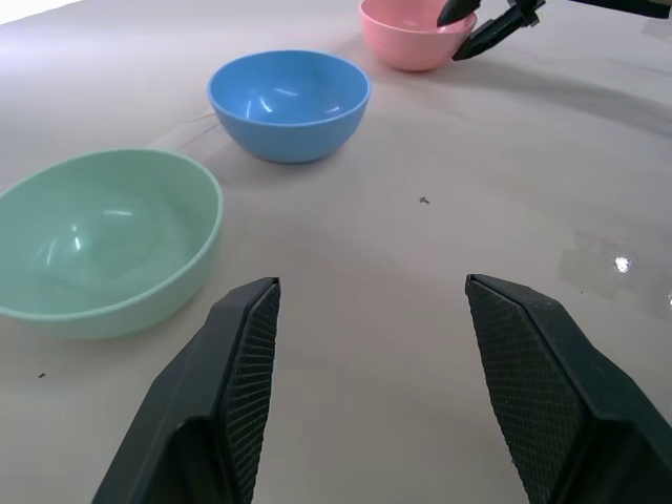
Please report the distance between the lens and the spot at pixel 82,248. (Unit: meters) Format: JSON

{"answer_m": 0.269}

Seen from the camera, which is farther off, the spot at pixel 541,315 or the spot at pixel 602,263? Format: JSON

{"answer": "spot at pixel 602,263"}

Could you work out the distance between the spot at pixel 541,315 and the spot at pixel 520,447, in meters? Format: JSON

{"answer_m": 0.025}

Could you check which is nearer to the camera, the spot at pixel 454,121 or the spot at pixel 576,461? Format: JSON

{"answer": "spot at pixel 576,461"}

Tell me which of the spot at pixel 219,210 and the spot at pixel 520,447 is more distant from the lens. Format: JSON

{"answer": "spot at pixel 219,210"}

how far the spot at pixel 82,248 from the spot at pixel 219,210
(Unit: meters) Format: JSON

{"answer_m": 0.112}

